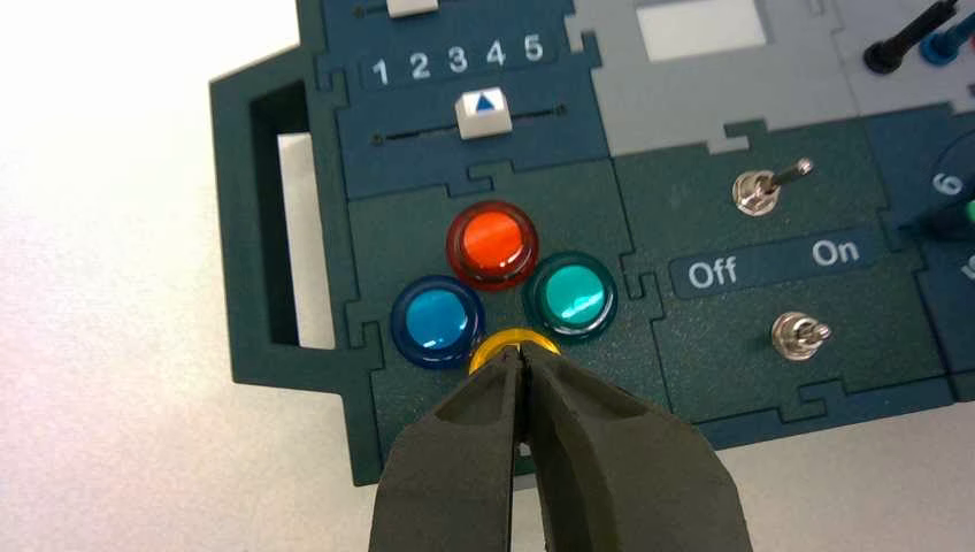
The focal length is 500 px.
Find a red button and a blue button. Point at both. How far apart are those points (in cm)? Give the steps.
Red button: at (492, 242), depth ≈ 17.1 cm
Blue button: at (435, 319), depth ≈ 16.6 cm
Difference across the image ≈ 3.2 cm
Depth difference = 17.1 - 16.6 = 0.5 cm
Straight-line distance = √(difference across the image² + depth difference²) = √(3.2² + 0.5²) = 3.2 cm
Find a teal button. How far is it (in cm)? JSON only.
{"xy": [570, 294], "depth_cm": 16.7}
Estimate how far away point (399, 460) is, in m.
0.075
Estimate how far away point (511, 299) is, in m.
0.175
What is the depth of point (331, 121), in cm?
18.7
